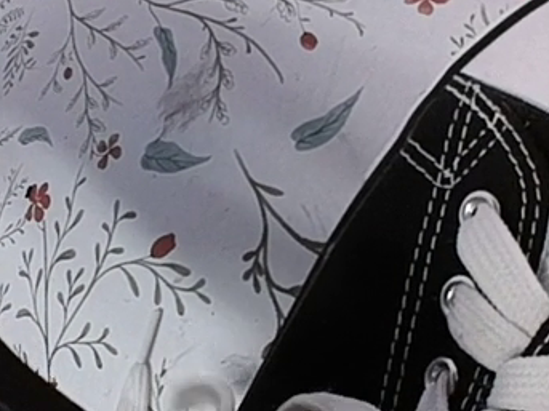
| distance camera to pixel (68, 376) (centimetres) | 19.0 |
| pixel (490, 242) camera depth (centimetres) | 9.4 |
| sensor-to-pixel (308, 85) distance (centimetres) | 17.3 |
